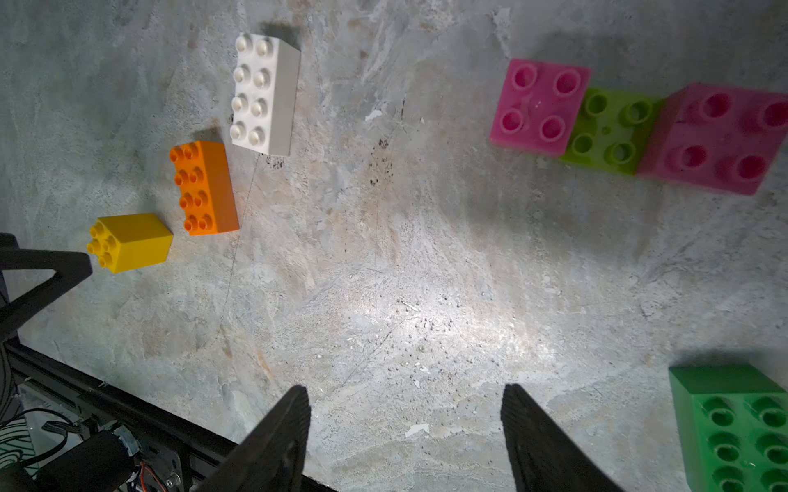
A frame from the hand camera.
Which direction, left or right in the image, do you nudge the orange brick at (198, 159) to move it farther from the green brick at (617, 117)? left
Pushing a blind up over this picture from the bottom, which disappears first: the yellow brick at (132, 240) or the green brick at (617, 117)? the yellow brick
If the photo were flipped horizontally, which side would the green brick at (617, 117) be on, right or left? left
If they were matching objects, which would take up fewer pixels in this wrist-camera shot, the green brick at (617, 117) or the orange brick at (198, 159)? the orange brick
If an editor dragged the two together until they overlapped, respecting occlusion by depth, which of the green brick at (617, 117) or the yellow brick at (132, 240) would stay fully visible? the green brick
